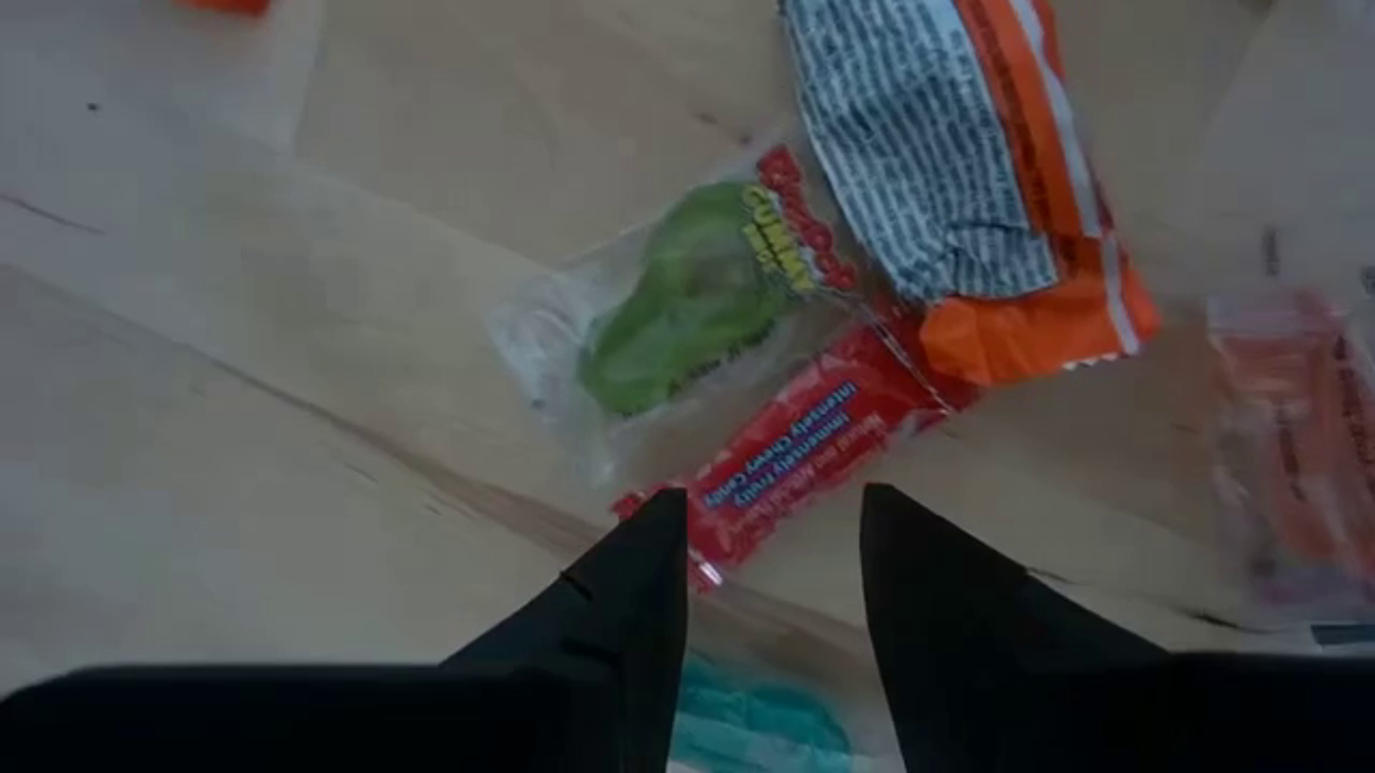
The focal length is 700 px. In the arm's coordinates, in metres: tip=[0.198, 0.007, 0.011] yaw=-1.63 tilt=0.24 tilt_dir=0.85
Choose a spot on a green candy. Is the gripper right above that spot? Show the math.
Green candy: at (688, 303)
Spot straight below the gripper: (770, 473)
Error right in the picture: about -0.016 m
Error up in the picture: about 0.030 m
Picture right, in the arm's axes = (cos(yaw), sin(yaw)) = (cos(-1.63), sin(-1.63)) = (-0.059, -0.998)
Picture up, in the arm's axes = (-sin(yaw), cos(yaw)) = (0.998, -0.059)
Move = error right * picture right + error up * picture up = -0.016 * (-0.059, -0.998) + 0.030 * (0.998, -0.059) = (0.031, 0.014) m
Goal = tip + move = (0.198, 0.007) + (0.031, 0.014) = (0.229, 0.021) m
Distance to move = sqrt(0.031^2 + 0.014^2) = 0.034 m
Lined up (within 0.02 m)? 0.034 >= 0.02, so no
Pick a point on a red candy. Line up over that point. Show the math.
Red candy: at (806, 439)
Spot straight below the gripper: (770, 473)
Error right in the picture: about 0.007 m
Error up in the picture: about 0.006 m
Picture right, in the arm's axes = (cos(yaw), sin(yaw)) = (cos(-1.63), sin(-1.63)) = (-0.059, -0.998)
Picture up, in the arm's axes = (-sin(yaw), cos(yaw)) = (0.998, -0.059)
Move = error right * picture right + error up * picture up = 0.007 * (-0.059, -0.998) + 0.006 * (0.998, -0.059) = (0.006, -0.007) m
Goal = tip + move = (0.198, 0.007) + (0.006, -0.007) = (0.204, 0.000) m
Distance to move = sqrt(0.006^2 + (-0.007)^2) = 0.009 m
Lined up before moving (within 0.02 m)? 0.009 < 0.02, so yes
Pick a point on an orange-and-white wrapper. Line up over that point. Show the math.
Orange-and-white wrapper: at (967, 172)
Spot straight below the gripper: (770, 473)
Error right in the picture: about 0.029 m
Error up in the picture: about 0.051 m
Picture right, in the arm's axes = (cos(yaw), sin(yaw)) = (cos(-1.63), sin(-1.63)) = (-0.059, -0.998)
Picture up, in the arm's axes = (-sin(yaw), cos(yaw)) = (0.998, -0.059)
Move = error right * picture right + error up * picture up = 0.029 * (-0.059, -0.998) + 0.051 * (0.998, -0.059) = (0.049, -0.032) m
Goal = tip + move = (0.198, 0.007) + (0.049, -0.032) = (0.247, -0.025) m
Distance to move = sqrt(0.049^2 + (-0.032)^2) = 0.059 m
Lined up before moving (within 0.02 m)? 0.059 >= 0.02, so no
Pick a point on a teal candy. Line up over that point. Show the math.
Teal candy: at (742, 720)
Spot straight below the gripper: (770, 473)
Error right in the picture: about -0.003 m
Error up in the picture: about -0.047 m
Picture right, in the arm's axes = (cos(yaw), sin(yaw)) = (cos(-1.63), sin(-1.63)) = (-0.059, -0.998)
Picture up, in the arm's axes = (-sin(yaw), cos(yaw)) = (0.998, -0.059)
Move = error right * picture right + error up * picture up = -0.003 * (-0.059, -0.998) + (-0.047) * (0.998, -0.059) = (-0.047, 0.006) m
Goal = tip + move = (0.198, 0.007) + (-0.047, 0.006) = (0.151, 0.013) m
Distance to move = sqrt((-0.047)^2 + 0.006^2) = 0.047 m
Lined up before moving (within 0.02 m)? 0.047 >= 0.02, so no
